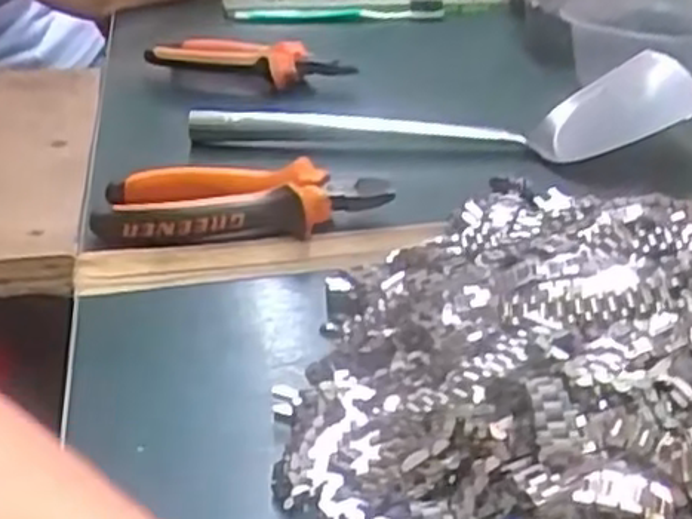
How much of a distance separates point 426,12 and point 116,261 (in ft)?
1.680

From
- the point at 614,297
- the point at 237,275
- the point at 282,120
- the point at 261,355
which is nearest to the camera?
the point at 614,297

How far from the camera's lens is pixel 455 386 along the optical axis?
32.9 centimetres

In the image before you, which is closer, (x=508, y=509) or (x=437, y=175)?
(x=508, y=509)

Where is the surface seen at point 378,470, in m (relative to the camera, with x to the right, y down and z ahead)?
(0.011, 0.072, 0.319)

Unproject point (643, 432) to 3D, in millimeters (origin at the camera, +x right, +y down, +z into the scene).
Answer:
(98, 57, 306)

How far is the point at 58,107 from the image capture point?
0.724 metres

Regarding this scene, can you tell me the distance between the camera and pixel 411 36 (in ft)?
2.800

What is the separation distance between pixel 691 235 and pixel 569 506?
17.3 cm

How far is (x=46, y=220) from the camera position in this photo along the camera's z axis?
1.788 feet

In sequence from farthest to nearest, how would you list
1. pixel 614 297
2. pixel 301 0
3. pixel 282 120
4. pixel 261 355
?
pixel 301 0
pixel 282 120
pixel 261 355
pixel 614 297

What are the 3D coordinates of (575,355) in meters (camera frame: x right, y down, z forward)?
(0.079, 0.033, 0.323)

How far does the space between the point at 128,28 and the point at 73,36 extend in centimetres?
27.4

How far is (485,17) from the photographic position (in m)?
0.893

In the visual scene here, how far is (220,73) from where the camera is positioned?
0.700 metres

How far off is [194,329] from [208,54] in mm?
328

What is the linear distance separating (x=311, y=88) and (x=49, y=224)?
23.9cm

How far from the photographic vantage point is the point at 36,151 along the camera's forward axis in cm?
64.2

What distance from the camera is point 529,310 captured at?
14.48 inches

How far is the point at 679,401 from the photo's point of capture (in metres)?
0.331

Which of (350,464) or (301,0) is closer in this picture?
(350,464)

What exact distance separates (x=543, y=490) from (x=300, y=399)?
107mm

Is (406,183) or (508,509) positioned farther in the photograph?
(406,183)
